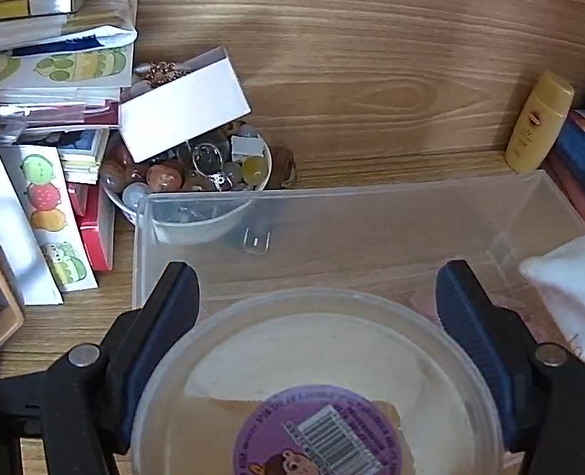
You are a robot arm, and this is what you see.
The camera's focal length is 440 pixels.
[request] What's the depth to the spot at pixel (415, 329)? Use inches. Just the number.
[reply] 3.3
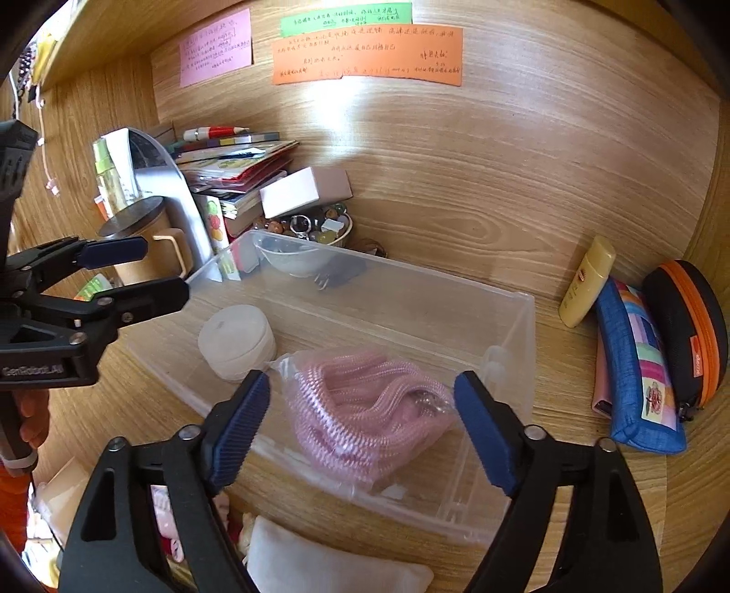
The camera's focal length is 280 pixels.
[request] What's the depth to the spot at pixel (583, 170)? Use inches. Just the number.
[reply] 7.4
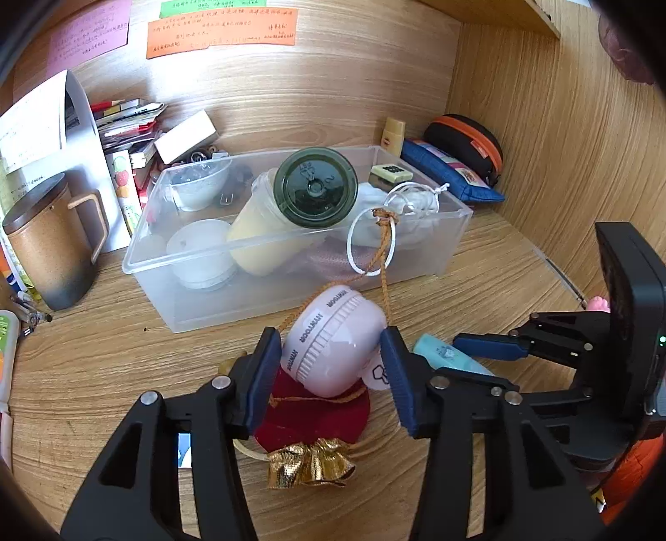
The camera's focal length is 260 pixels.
[request] What's the depth to the spot at pixel (356, 473)? Use inches. Just the number.
[reply] 4.4
